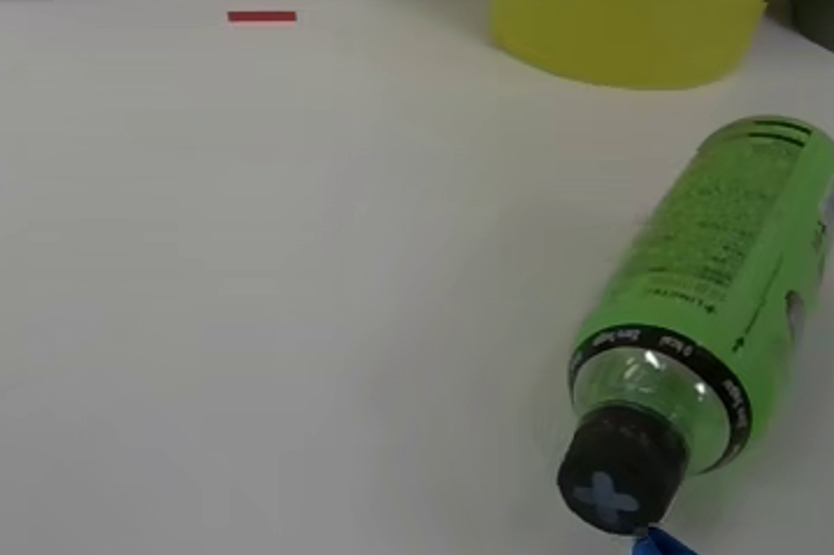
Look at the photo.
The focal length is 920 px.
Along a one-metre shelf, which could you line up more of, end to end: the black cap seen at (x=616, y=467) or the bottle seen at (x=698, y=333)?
the black cap
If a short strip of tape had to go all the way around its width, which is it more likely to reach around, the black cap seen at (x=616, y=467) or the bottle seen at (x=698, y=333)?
the black cap
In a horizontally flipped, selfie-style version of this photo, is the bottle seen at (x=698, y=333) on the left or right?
left
